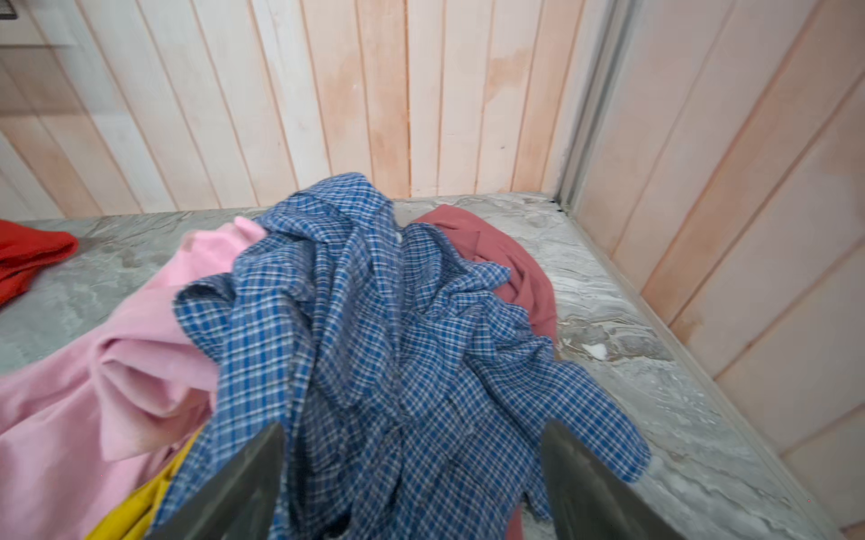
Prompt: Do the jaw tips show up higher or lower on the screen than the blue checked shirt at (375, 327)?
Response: Lower

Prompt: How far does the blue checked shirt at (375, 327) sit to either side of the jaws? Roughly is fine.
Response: 0.02 m to the left

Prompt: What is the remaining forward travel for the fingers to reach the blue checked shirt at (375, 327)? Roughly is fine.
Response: Approximately 0.10 m

